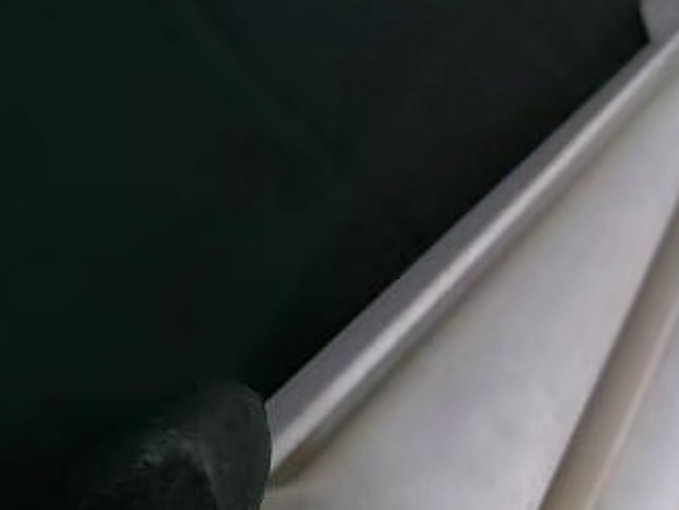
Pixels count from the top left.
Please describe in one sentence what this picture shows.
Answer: The picture shows a close, blurry view of a pale greyish surface with a straight raised diagonal edge beside a very dark area, with a dark rounded object at the lower left.
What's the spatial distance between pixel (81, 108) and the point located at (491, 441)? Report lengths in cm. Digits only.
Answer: 10.9
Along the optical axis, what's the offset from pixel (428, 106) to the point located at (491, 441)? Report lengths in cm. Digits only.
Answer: -13.6
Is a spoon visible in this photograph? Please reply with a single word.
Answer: No
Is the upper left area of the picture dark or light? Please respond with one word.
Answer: Dark
